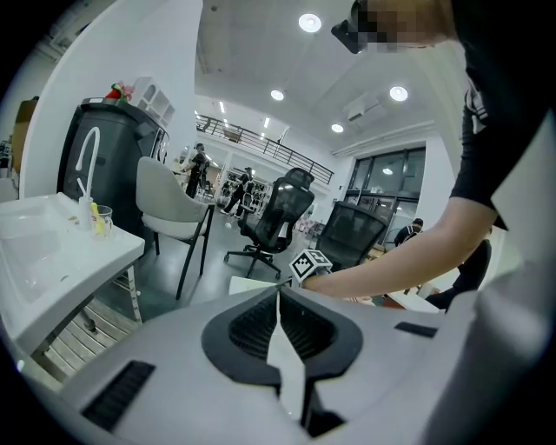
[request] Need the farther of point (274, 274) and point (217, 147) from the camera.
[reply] point (217, 147)
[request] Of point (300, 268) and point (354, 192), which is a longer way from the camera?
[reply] point (354, 192)
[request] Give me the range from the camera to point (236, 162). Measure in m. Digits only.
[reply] 5.77
